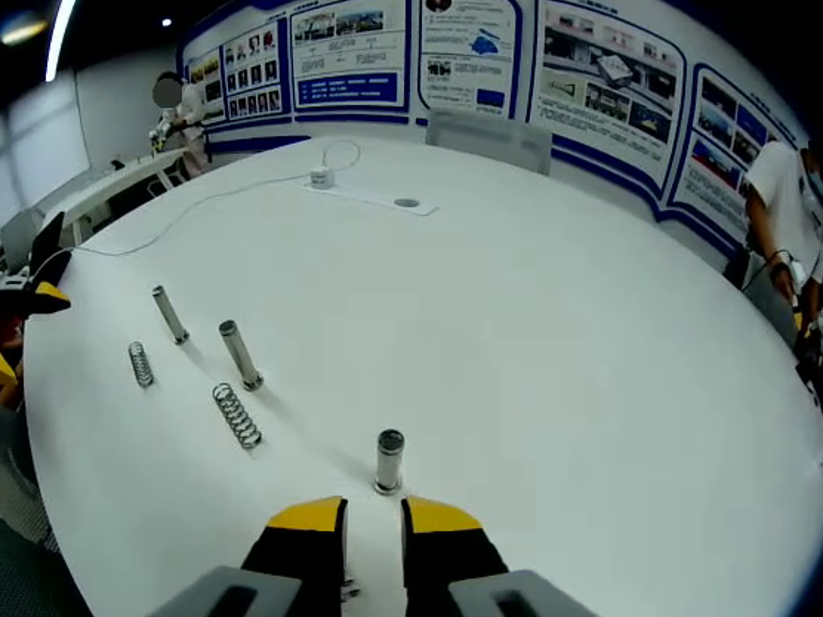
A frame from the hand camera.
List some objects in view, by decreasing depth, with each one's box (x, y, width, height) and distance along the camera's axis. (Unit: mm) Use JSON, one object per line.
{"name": "gray chair", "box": [426, 111, 126, 65], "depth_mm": 797}
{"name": "white power adapter", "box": [309, 164, 26, 27], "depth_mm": 482}
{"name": "metal pin", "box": [152, 286, 37, 59], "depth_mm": 239}
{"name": "metal spring", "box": [129, 342, 25, 46], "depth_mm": 211}
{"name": "metal pin", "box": [219, 320, 44, 71], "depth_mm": 210}
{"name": "metal spring", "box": [212, 383, 50, 67], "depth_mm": 188}
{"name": "metal pin", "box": [373, 429, 31, 67], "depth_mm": 127}

